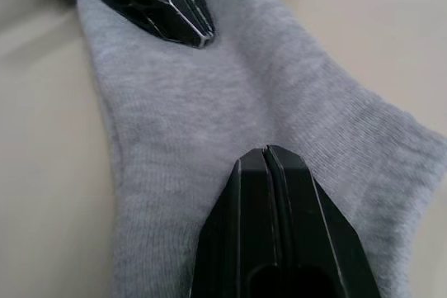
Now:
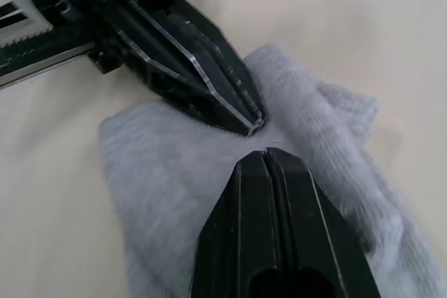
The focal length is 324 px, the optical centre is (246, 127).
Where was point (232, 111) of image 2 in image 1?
moved
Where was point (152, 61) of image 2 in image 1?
moved
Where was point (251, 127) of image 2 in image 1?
moved
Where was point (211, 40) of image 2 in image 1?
moved
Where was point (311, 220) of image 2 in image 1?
on the gripper
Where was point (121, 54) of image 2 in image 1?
moved
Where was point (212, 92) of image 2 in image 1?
moved
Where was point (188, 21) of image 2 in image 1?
moved
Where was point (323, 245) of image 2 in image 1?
on the gripper
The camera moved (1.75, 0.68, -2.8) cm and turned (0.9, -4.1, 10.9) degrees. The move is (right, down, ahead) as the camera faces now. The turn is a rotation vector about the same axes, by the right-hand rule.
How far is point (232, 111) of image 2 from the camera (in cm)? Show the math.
In image 1: it moved, so can't triangulate
Depth ≈ 11.0 cm
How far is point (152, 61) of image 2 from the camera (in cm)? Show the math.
In image 1: it moved, so can't triangulate
Depth ≈ 11.0 cm
